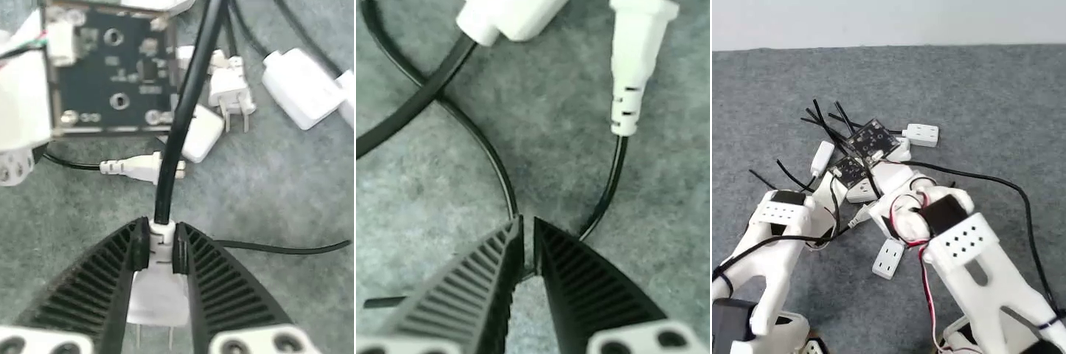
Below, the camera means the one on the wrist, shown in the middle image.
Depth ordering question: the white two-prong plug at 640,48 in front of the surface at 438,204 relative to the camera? yes
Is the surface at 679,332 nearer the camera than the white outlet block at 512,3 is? yes
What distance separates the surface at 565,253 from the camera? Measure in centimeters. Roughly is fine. 10 cm
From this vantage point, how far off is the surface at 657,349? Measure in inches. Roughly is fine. 3 in
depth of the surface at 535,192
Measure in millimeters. 129 mm
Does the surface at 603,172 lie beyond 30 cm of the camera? no
